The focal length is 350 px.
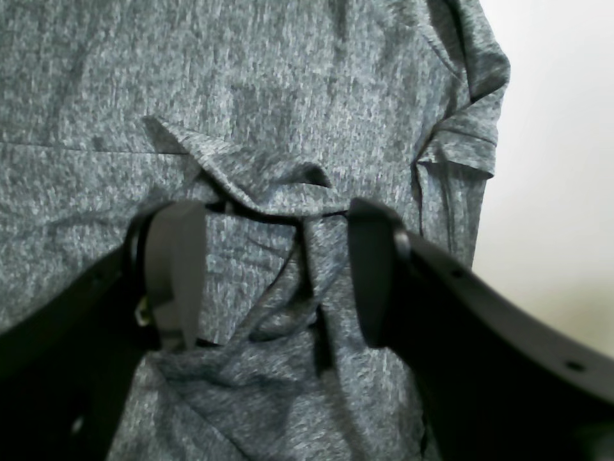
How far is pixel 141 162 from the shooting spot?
0.583 feet

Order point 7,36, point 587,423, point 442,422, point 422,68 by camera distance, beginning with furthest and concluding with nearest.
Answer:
1. point 422,68
2. point 7,36
3. point 442,422
4. point 587,423

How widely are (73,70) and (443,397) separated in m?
0.204

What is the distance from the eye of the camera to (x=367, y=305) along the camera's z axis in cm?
10.1

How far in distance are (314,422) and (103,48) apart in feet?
0.822

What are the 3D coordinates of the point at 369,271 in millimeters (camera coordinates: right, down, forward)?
(17, 11, 99)

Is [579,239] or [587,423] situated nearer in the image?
[587,423]

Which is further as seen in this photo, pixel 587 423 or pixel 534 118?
pixel 534 118

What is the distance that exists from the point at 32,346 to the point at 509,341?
7.7 centimetres

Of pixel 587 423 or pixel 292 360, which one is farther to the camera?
pixel 292 360

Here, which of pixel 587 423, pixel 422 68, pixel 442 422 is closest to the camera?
pixel 587 423

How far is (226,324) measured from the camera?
19.8 cm

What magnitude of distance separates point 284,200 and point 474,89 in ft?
0.444

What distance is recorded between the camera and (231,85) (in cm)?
18.8

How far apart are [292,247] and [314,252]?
0.047 ft

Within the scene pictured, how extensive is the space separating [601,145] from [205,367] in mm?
310

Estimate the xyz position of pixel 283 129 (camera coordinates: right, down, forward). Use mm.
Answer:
(-14, -57, 199)

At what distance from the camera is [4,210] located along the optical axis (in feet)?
0.526

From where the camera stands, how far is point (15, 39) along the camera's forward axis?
6.09 inches

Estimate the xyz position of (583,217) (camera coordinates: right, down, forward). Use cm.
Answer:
(19.8, -0.9, 27.2)

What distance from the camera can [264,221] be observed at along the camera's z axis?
198 mm

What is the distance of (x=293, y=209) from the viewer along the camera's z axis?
0.632 feet

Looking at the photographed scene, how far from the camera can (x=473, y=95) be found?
22.3 cm
